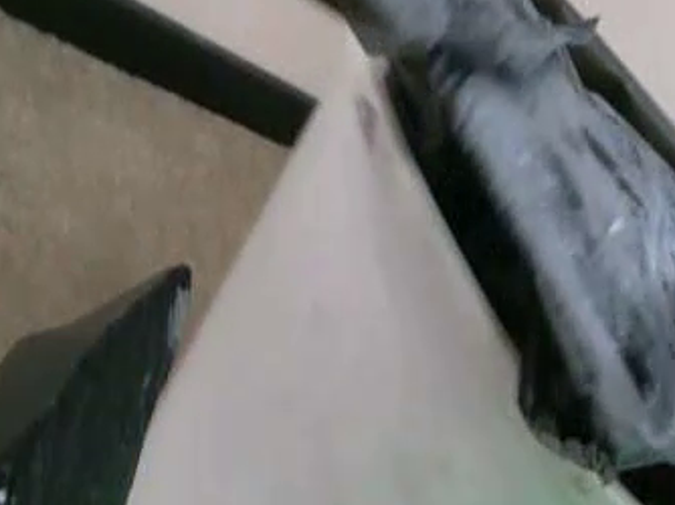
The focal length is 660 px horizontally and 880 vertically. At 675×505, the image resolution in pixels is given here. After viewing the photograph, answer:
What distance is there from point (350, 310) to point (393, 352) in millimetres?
20

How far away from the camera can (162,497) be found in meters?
0.321

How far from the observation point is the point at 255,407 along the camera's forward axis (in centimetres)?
26.6

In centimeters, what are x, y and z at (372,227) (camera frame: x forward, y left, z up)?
(21.3, -1.2, 0.6)

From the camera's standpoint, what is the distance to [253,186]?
644 mm

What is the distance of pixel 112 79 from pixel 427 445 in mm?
464

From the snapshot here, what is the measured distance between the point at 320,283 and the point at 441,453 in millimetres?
62

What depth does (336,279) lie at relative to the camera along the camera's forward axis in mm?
228

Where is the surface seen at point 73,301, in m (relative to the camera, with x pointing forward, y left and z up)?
(0.454, 0.176, -0.026)

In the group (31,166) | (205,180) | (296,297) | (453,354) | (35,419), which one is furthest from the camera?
(205,180)

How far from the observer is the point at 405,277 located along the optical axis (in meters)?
0.204

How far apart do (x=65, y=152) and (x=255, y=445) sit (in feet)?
1.057

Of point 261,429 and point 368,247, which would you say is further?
point 261,429

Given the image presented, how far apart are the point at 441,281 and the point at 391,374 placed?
0.114 ft

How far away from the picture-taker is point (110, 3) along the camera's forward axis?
1.853 feet

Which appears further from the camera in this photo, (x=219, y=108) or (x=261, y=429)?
(x=219, y=108)

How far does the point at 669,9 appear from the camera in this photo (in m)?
0.767

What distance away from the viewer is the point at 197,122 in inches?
25.10

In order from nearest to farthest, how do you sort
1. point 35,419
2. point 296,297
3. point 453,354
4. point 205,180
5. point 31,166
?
1. point 35,419
2. point 453,354
3. point 296,297
4. point 31,166
5. point 205,180

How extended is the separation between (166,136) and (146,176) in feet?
0.164

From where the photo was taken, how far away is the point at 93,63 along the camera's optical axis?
0.582 meters

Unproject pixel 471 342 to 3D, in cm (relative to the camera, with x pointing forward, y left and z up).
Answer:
(19.2, -4.1, -2.0)

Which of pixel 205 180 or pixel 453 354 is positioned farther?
pixel 205 180
